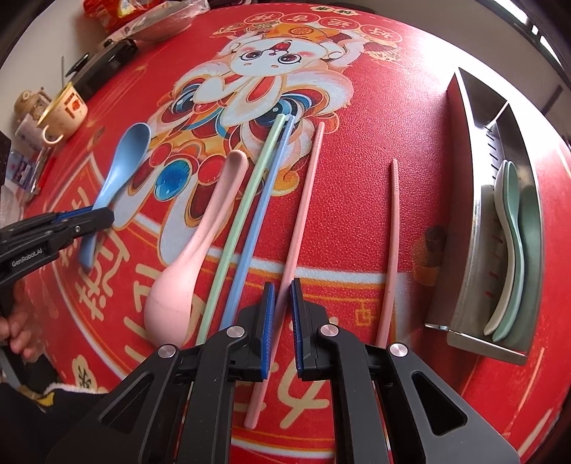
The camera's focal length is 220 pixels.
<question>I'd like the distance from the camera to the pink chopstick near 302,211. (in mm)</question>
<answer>Around 139mm.</answer>
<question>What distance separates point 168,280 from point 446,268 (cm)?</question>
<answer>Around 17.5cm.</answer>
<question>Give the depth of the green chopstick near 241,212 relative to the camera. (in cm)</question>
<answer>Around 14.1cm.</answer>
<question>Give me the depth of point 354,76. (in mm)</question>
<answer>Around 177mm.</answer>
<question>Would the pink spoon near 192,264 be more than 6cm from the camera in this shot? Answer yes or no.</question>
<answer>Yes.</answer>
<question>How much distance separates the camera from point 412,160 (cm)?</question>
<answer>Around 14.3cm.</answer>
